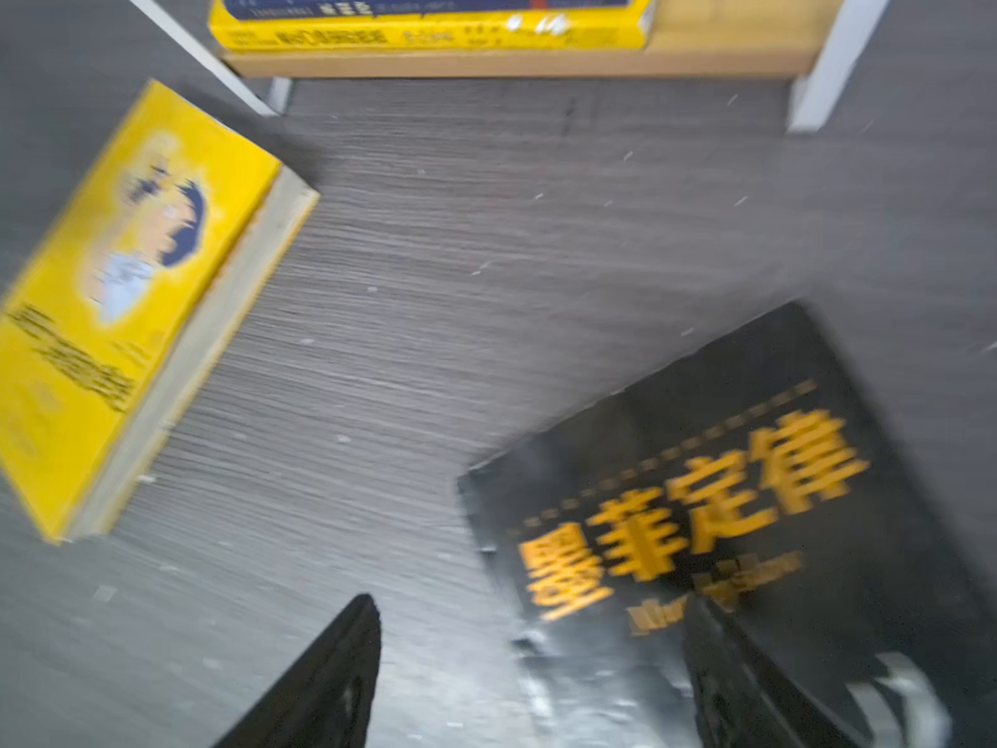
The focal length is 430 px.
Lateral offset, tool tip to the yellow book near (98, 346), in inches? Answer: left: 9.1 inches
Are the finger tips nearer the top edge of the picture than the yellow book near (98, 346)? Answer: no
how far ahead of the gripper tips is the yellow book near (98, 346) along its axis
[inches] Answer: 6.1 inches
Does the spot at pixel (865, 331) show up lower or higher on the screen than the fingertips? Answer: higher
